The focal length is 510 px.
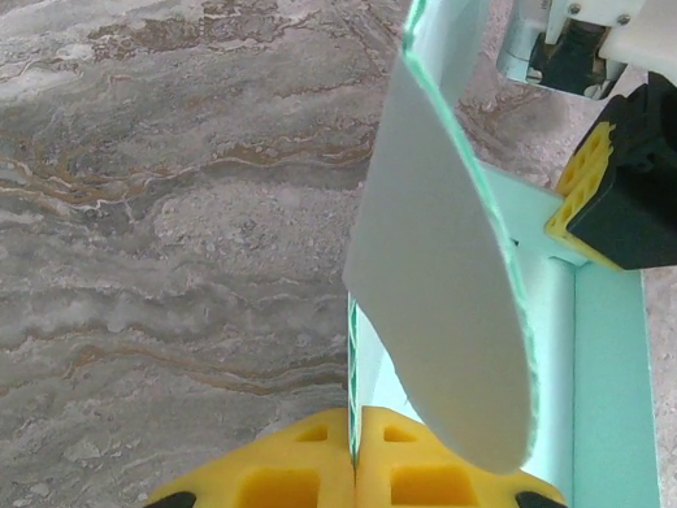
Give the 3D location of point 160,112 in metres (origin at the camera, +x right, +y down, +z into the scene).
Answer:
(-0.090, -0.072, 0.258)

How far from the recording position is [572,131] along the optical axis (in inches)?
13.37

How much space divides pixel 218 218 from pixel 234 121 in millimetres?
62

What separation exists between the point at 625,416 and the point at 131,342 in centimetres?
19.5

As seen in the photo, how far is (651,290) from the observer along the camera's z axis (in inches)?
11.15

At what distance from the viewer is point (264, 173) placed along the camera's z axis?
255 millimetres

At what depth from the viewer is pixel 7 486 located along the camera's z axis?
165 millimetres

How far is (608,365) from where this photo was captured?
0.22 m

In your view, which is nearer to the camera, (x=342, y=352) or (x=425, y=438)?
(x=425, y=438)

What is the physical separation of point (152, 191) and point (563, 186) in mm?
194

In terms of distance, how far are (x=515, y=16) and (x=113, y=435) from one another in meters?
0.20

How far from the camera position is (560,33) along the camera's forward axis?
0.527 feet

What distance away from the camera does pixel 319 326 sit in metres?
0.22

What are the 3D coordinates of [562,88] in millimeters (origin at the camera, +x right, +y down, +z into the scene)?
(77, -57, 173)

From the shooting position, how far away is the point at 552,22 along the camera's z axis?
159 millimetres

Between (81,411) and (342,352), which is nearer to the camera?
(81,411)

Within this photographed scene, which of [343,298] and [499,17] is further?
[499,17]

